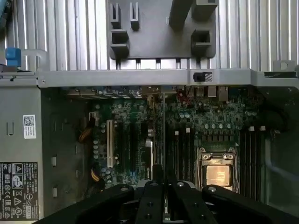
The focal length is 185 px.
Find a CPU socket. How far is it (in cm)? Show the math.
Location: (217, 174)
Opposite edges: (197, 169), (236, 169)
Span in the image = 236 - 197 = 39 px
True span ≈ 7.4 cm
Depth = focal length * true span / span in the image = 185 * 7.4 / 39 = 35.1 cm
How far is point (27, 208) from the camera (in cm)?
19.9
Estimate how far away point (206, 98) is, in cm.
34.1
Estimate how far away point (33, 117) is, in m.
0.197
